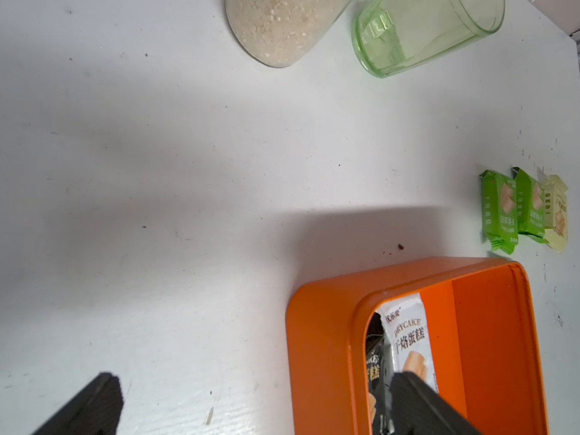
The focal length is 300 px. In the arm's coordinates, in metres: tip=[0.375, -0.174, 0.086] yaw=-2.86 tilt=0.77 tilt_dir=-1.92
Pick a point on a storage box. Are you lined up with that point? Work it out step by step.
Storage box: pixel (474, 292)
Spot straight below the gripper: (190, 335)
Offset right in the image ≈ 0.244 m
Offset up in the image ≈ 0.009 m
Image right, in the arm's axes = (cos(yaw), sin(yaw)) = (cos(-2.86), sin(-2.86)) = (-0.961, -0.278)
Image up, in the arm's axes = (-sin(yaw), cos(yaw)) = (0.278, -0.961)
Move = offset right × image right + offset up × image up = 0.244 × (-0.961, -0.278) + 0.009 × (0.278, -0.961) = (-0.232, -0.076) m
Goal = tip + move = (0.375, -0.174) + (-0.232, -0.076) = (0.143, -0.250) m
Length of the move = √((-0.232)² + (-0.076)²) = 0.244 m
Lined up (within 0.02 m)? 0.244 ≥ 0.02, so no
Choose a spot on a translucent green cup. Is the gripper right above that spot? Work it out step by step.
Translucent green cup: pixel (436, 6)
Spot straight below the gripper: (190, 335)
Offset right in the image ≈ 0.126 m
Offset up in the image ≈ 0.181 m
Image right, in the arm's axes = (cos(yaw), sin(yaw)) = (cos(-2.86), sin(-2.86)) = (-0.961, -0.278)
Image up, in the arm's axes = (-sin(yaw), cos(yaw)) = (0.278, -0.961)
Move = offset right × image right + offset up × image up = 0.126 × (-0.961, -0.278) + 0.181 × (0.278, -0.961) = (-0.071, -0.209) m
Goal = tip + move = (0.375, -0.174) + (-0.071, -0.209) = (0.304, -0.383) m
Length of the move = √((-0.071)² + (-0.209)²) = 0.221 m
Lined up (within 0.02 m)? 0.221 ≥ 0.02, so no
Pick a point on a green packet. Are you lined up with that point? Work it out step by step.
Green packet: pixel (497, 185)
Spot straight below the gripper: (190, 335)
Offset right in the image ≈ 0.319 m
Offset up in the image ≈ 0.109 m
Image right, in the arm's axes = (cos(yaw), sin(yaw)) = (cos(-2.86), sin(-2.86)) = (-0.961, -0.278)
Image up, in the arm's axes = (-sin(yaw), cos(yaw)) = (0.278, -0.961)
Move = offset right × image right + offset up × image up = 0.319 × (-0.961, -0.278) + 0.109 × (0.278, -0.961) = (-0.276, -0.193) m
Goal = tip + move = (0.375, -0.174) + (-0.276, -0.193) = (0.099, -0.367) m
Length of the move = √((-0.276)² + (-0.193)²) = 0.337 m
Lined up (within 0.02 m)? 0.337 ≥ 0.02, so no
